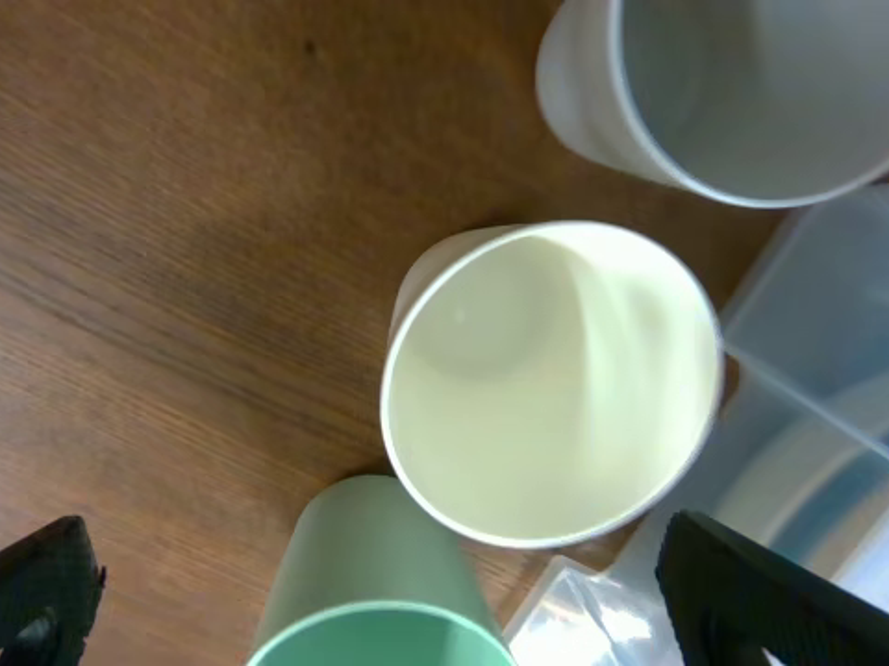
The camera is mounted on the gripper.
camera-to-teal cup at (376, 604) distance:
14.5 cm
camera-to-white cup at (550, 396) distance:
19.7 cm
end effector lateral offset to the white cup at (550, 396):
5.5 cm right
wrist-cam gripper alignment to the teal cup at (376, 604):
0.1 cm left / 5.0 cm down
